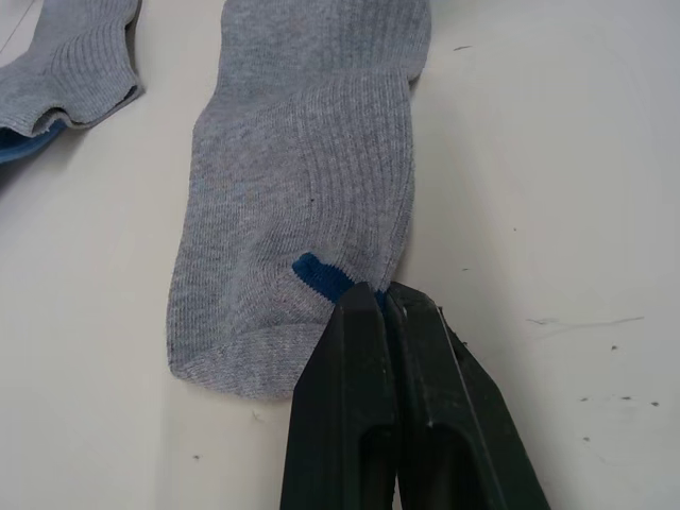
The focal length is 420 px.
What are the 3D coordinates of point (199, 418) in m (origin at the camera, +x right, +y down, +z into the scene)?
(-0.034, 0.040, 0.103)

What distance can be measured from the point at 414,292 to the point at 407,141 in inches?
1.83

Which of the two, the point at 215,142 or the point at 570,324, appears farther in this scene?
the point at 215,142

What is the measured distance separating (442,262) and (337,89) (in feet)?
0.21

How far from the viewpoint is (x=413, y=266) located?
0.10 meters

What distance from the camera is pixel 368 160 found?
11.5 cm

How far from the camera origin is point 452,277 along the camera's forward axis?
0.10m

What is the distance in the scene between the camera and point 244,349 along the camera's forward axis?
10.2 cm

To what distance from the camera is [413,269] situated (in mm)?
102

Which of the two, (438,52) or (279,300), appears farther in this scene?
(438,52)

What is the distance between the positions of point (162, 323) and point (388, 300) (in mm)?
69

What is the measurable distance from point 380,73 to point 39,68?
0.642ft

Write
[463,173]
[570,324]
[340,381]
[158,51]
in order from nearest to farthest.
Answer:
[340,381], [570,324], [463,173], [158,51]

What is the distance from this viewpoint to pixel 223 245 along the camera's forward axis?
122 millimetres

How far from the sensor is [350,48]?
141mm

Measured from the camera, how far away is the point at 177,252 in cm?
12.8

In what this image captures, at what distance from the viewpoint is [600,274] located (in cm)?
9.0

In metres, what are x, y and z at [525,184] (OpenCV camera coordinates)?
(0.047, -0.018, 0.105)

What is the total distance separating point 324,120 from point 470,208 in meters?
0.05

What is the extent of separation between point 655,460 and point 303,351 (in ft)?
0.23

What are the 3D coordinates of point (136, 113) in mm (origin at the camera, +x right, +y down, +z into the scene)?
(-90, -63, 187)

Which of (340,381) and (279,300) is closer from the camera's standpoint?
(340,381)

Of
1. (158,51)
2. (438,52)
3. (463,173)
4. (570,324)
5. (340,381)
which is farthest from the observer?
(158,51)
